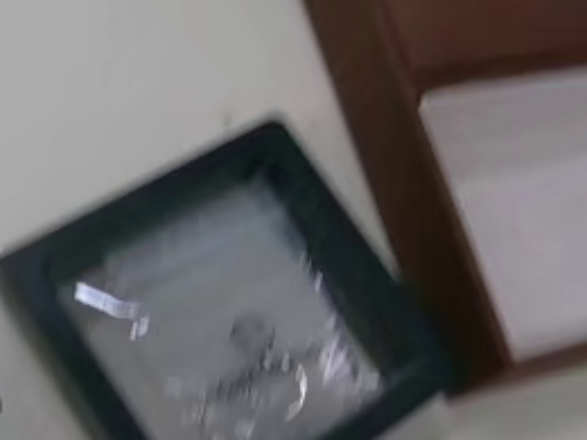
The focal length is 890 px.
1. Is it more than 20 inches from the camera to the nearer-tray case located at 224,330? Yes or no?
no
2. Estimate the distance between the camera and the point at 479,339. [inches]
7.1 inches
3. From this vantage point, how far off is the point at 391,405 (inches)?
7.0 inches
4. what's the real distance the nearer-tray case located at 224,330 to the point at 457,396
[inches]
2.2 inches
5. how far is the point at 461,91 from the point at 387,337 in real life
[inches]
2.1 inches
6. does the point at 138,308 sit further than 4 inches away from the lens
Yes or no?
yes
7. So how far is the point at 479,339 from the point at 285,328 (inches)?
1.6 inches
